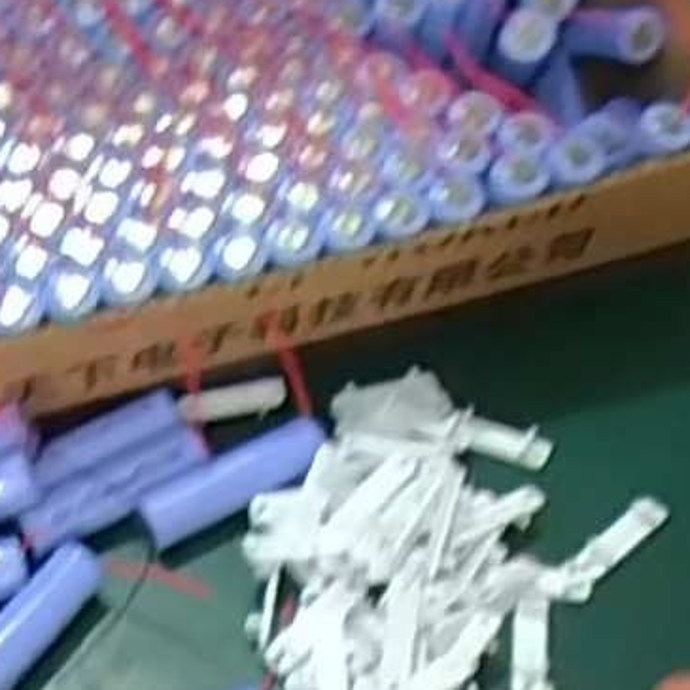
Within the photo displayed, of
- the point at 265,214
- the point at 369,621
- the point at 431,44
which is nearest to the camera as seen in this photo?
the point at 369,621

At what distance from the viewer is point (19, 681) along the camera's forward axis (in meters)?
0.39

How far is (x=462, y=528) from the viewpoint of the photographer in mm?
427

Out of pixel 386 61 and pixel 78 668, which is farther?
pixel 386 61

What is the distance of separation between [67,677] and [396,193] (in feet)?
0.62

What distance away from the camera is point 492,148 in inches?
18.14

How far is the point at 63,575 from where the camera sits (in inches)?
15.87

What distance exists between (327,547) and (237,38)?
196 millimetres

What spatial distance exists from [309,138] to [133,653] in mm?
183

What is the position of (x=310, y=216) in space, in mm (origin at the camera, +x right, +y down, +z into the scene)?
(-11, -41, 440)

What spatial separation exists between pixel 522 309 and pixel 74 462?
18.2 cm

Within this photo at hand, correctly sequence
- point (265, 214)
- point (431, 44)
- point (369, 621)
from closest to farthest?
point (369, 621) < point (265, 214) < point (431, 44)

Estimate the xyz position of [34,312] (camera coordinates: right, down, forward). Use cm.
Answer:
(-9.5, -1.0, 40.7)

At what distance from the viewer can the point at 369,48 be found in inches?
19.45

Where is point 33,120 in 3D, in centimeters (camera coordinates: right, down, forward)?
(-10.6, -7.7, 45.9)

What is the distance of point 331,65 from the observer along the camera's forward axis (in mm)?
496

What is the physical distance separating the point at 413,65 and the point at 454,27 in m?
0.03

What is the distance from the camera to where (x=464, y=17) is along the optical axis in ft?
1.65

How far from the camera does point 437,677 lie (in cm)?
38.7

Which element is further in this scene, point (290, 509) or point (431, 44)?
point (431, 44)

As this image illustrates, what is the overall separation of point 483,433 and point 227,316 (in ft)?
0.32

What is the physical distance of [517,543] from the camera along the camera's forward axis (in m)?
0.44

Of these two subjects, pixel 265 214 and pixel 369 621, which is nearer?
pixel 369 621
